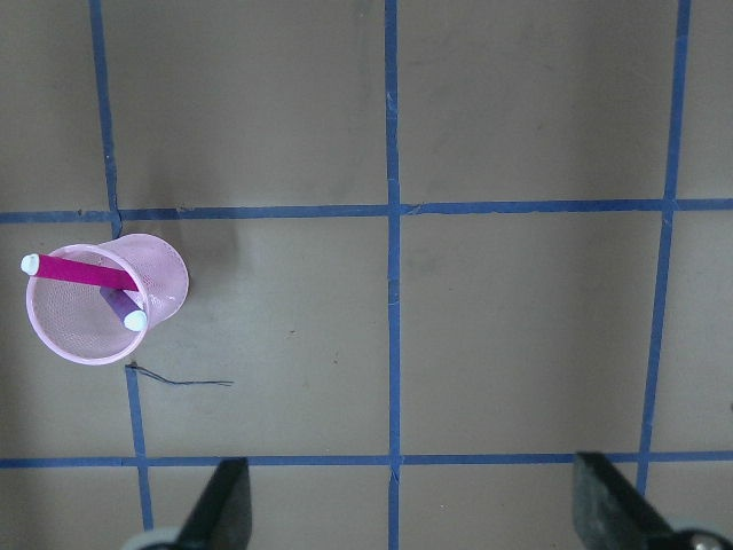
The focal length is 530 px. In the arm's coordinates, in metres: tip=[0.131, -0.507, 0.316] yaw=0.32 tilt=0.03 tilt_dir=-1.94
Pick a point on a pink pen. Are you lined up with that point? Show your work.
Pink pen: at (41, 266)
Spot straight below the gripper: (389, 291)
Error right in the image ≈ -0.236 m
Error up in the image ≈ 0.041 m
Image right, in the arm's axes = (cos(yaw), sin(yaw)) = (cos(0.32), sin(0.32)) = (0.949, 0.315)
Image up, in the arm's axes = (-sin(yaw), cos(yaw)) = (-0.315, 0.949)
Move = error right · image right + error up · image up = -0.236 · (0.949, 0.315) + 0.041 · (-0.315, 0.949) = (-0.237, -0.035) m
New position = tip + move = (0.131, -0.507) + (-0.237, -0.035) = (-0.106, -0.542) m
Length of the move = √((-0.237)² + (-0.035)²) = 0.240 m
Lined up (within 0.02 m)? 0.240 ≥ 0.02, so no
